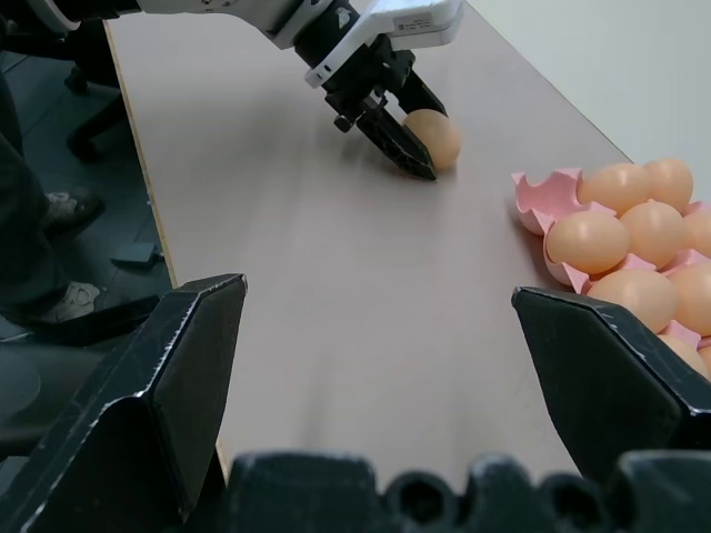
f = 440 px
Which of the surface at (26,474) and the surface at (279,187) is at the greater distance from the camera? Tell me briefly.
It would be the surface at (279,187).
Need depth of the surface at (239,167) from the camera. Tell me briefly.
Close to 32.0 cm.
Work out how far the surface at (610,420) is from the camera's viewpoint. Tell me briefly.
Close to 7.0 cm.
